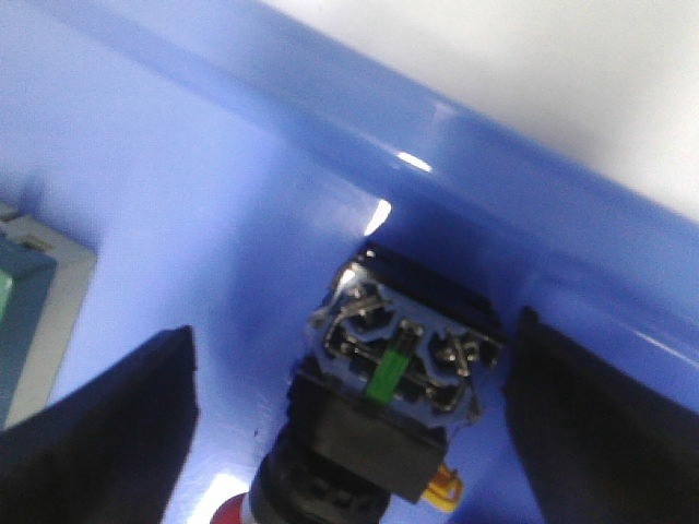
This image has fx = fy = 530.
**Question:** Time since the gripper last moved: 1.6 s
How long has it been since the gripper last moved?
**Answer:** It has been 1.6 s since the gripper last moved.

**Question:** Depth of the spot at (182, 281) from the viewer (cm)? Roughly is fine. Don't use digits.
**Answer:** Fourteen centimetres.

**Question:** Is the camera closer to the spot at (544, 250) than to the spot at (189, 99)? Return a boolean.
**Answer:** True

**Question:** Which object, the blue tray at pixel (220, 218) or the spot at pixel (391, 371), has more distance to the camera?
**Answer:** The blue tray.

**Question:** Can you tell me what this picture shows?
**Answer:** A close-up of a small black part with metal contacts and a green stripe lying in a blue container, with dark blurry gripper fingers on either side.

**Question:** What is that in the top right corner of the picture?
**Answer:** A plain white surface

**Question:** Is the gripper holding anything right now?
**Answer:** Nothing firmly held, it seems

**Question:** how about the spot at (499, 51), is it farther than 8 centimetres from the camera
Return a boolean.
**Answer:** True

